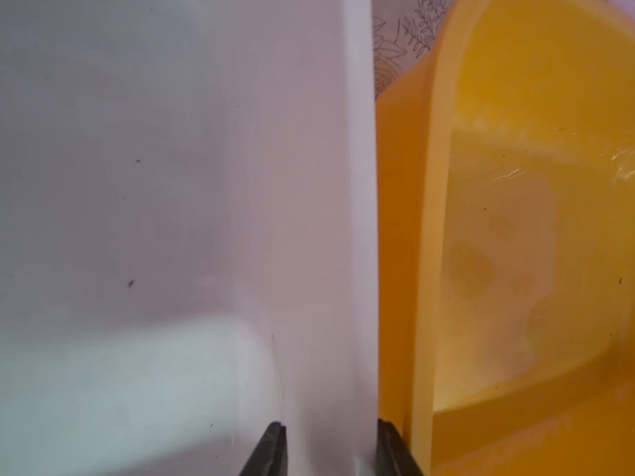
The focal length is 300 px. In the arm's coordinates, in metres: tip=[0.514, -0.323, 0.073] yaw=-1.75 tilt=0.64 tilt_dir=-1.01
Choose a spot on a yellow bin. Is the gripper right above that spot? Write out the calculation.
Yellow bin: pixel (570, 158)
Going straight down, the gripper lands at: (335, 429)
Offset right in the picture ≈ 0.207 m
Offset up in the picture ≈ 0.109 m
Picture right, in the arm's axes = (cos(yaw), sin(yaw)) = (cos(-1.75), sin(-1.75)) = (-0.178, -0.984)
Picture up, in the arm's axes = (-sin(yaw), cos(yaw)) = (0.984, -0.178)
Move = offset right × picture right + offset up × picture up = 0.207 × (-0.178, -0.984) + 0.109 × (0.984, -0.178) = (0.070, -0.223) m
Goal = tip + move = (0.514, -0.323) + (0.070, -0.223) = (0.584, -0.546) m
Length of the move = √(0.070² + (-0.223)²) = 0.234 m
Lined up (within 0.02 m)? 0.234 ≥ 0.02, so no
